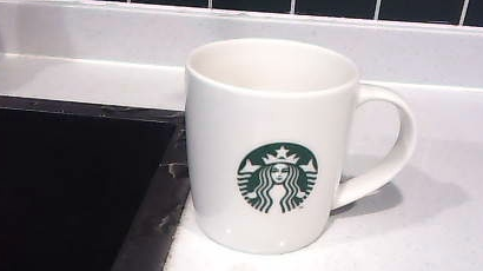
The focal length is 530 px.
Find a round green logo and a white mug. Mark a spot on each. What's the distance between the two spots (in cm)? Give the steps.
Round green logo: at (278, 171), depth: about 25.4 cm
White mug: at (271, 103), depth: about 23.4 cm
Difference across the image: about 2.9 cm
Depth difference = 25.4 - 23.4 = 2.0 cm
Straight-line distance = sqrt(difference across the image^2 + depth difference^2) = sqrt(2.9^2 + 2.0^2) = 3.5 cm
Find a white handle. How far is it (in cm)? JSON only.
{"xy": [389, 167], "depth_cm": 30.3}
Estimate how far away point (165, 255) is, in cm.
27.7
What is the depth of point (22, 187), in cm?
44.9
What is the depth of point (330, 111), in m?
0.24
